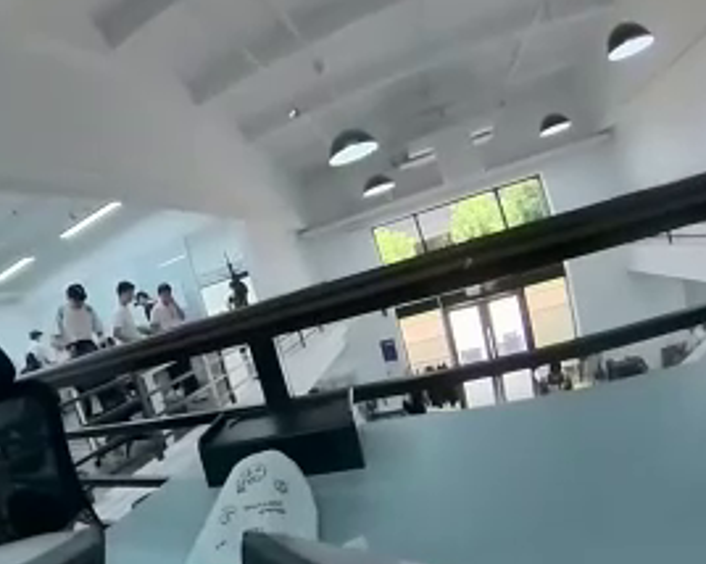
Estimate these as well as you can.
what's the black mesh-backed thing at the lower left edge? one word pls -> Chair
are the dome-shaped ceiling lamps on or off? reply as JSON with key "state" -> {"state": "on"}
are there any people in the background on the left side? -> Yes, a few people are standing in the background on the left.
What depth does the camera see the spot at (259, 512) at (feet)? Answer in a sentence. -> The spot at (259, 512) appears at a camera distance of 1.3 feet.
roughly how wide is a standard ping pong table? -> A standard ping pong table is about 1.5 m wide.
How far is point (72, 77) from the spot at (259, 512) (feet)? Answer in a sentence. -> Point (72, 77) and the spot at (259, 512) are 11.8 feet apart.
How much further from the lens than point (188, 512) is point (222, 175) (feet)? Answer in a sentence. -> The difference in camera distance, point (222, 175) minus point (188, 512), is 13.8 feet.
